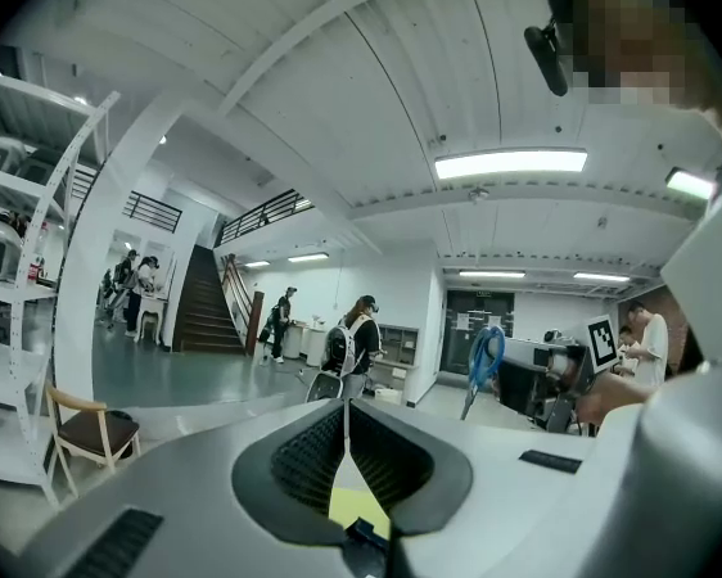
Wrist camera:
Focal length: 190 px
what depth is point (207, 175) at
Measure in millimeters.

4855 mm.

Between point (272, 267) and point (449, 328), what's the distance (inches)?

213 in.

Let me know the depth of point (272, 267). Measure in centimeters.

539 cm.

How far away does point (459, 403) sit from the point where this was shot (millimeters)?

3182 mm.

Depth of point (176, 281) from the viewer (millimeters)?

2417 mm.

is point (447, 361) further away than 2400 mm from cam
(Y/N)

Y.

